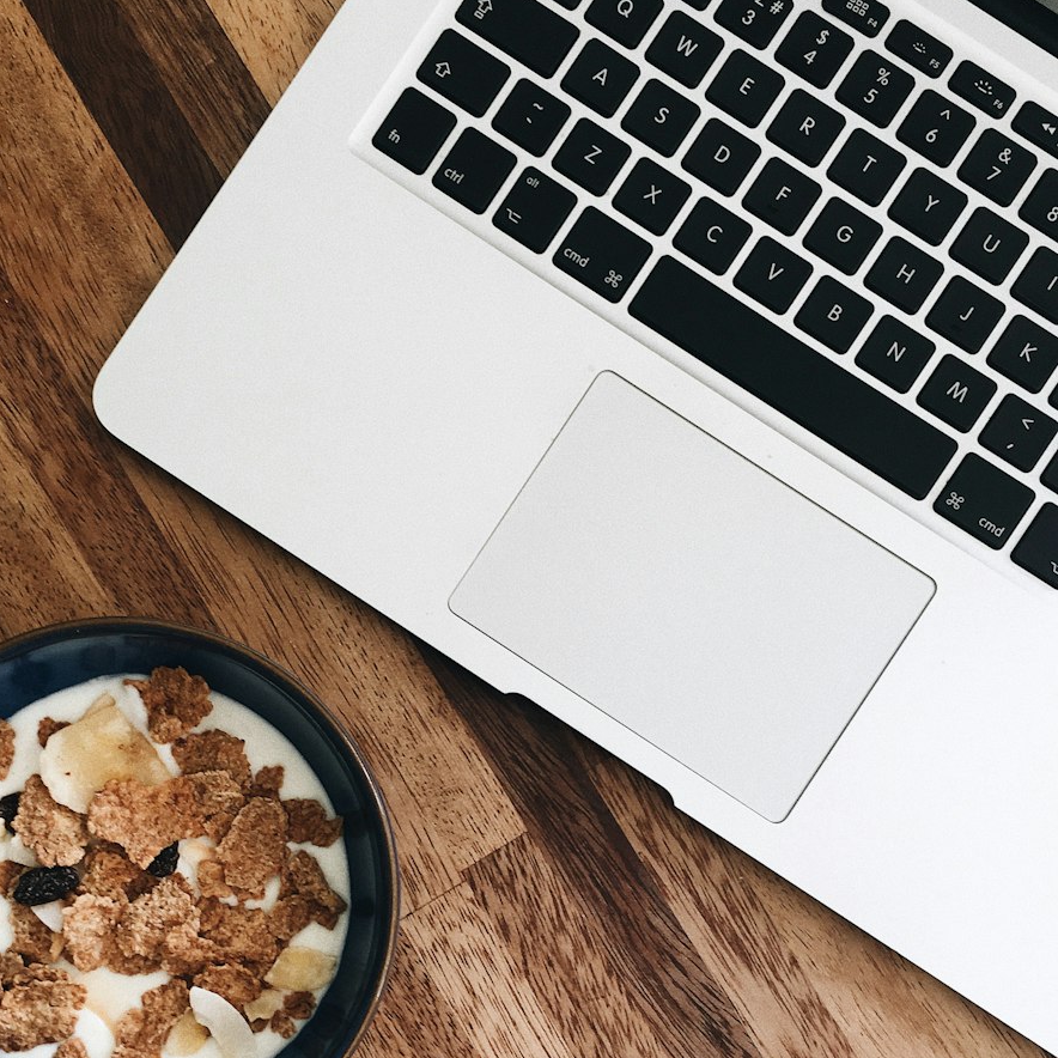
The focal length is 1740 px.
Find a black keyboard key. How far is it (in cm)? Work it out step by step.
Position in the image: (791, 377)
Edges: (644, 283), (938, 472)
Size in the image = sqrt((938 - 644)**2 + (472 - 283)**2) = 350 px
Actual size ~ 9.1 cm
Depth = focal length * actual size / size in the image = 1740 * 9.1 / 350 = 45.2 cm
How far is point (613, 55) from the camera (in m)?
0.450
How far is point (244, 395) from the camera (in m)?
0.454
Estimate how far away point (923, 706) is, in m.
0.458
